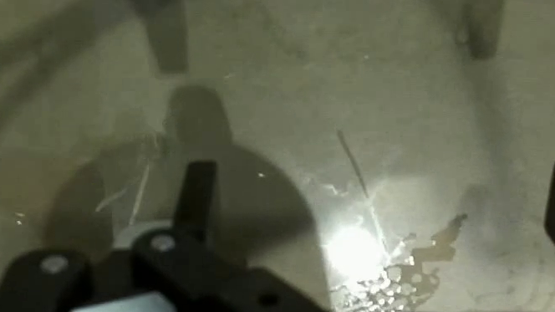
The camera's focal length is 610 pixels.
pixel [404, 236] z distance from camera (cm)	21.5
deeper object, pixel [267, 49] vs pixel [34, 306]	pixel [267, 49]
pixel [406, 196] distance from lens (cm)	20.9
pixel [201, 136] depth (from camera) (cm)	19.5
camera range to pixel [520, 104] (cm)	19.6
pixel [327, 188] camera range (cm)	20.6
